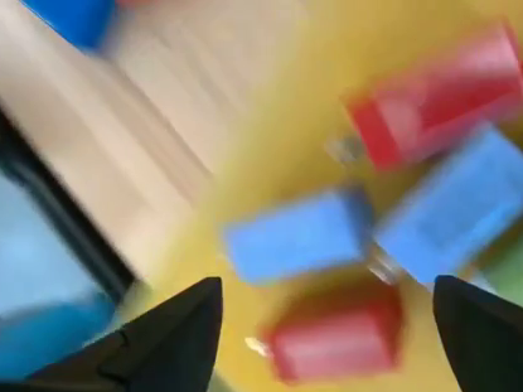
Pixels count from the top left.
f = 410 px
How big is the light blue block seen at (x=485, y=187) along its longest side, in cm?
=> Around 5.5 cm long.
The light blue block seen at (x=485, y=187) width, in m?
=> roughly 0.030 m
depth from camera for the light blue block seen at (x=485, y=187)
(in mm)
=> Approximately 135 mm.
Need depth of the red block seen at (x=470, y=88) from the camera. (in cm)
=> The depth is 13.0 cm.
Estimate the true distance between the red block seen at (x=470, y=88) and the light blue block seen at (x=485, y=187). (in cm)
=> 3.2 cm
